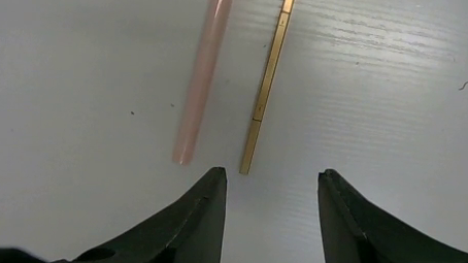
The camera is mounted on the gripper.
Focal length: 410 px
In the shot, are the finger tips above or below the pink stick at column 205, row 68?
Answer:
Below
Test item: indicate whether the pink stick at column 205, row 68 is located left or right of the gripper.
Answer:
Left
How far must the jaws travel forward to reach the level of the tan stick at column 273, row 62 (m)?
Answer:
0.122 metres
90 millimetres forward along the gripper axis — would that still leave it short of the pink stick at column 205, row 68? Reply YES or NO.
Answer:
YES
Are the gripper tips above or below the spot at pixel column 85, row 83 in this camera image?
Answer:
Below
